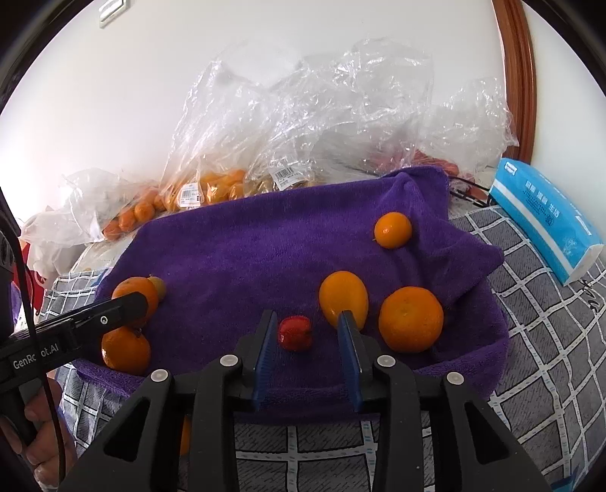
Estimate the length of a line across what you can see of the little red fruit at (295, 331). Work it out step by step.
Physical span ≈ 2.2 cm
Endpoints: (295, 315), (295, 351)
Span in the image = 351 − 315 = 36 px
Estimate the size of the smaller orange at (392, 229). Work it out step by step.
Physical span ≈ 3.2 cm
Endpoints: (390, 211), (395, 248)
Span in the image = √((395 − 390)² + (248 − 211)²) = 37 px
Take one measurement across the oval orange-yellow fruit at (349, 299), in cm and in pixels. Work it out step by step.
Physical span ≈ 3.3 cm
Endpoints: (318, 297), (369, 301)
Span in the image = √((369 − 318)² + (301 − 297)²) = 51 px
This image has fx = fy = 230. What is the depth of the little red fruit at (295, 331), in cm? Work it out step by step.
Distance = focal length × physical span / span in the image = 230 × 2.2 / 36 = 14.1 cm
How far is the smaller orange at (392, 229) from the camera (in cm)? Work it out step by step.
Distance = focal length × physical span / span in the image = 230 × 3.2 / 37 = 19.9 cm
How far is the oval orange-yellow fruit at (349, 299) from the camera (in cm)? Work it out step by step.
Distance = focal length × physical span / span in the image = 230 × 3.3 / 51 = 14.9 cm
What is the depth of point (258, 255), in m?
0.22
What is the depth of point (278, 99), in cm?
28.2
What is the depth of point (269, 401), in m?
0.09
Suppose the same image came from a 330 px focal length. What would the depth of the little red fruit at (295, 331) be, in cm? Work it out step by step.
Distance = focal length × physical span / span in the image = 330 × 2.2 / 36 = 20.2 cm
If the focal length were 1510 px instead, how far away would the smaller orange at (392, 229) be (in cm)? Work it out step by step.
Distance = focal length × physical span / span in the image = 1510 × 3.2 / 37 = 130.6 cm
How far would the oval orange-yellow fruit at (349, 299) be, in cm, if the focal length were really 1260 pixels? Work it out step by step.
Distance = focal length × physical span / span in the image = 1260 × 3.3 / 51 = 81.5 cm
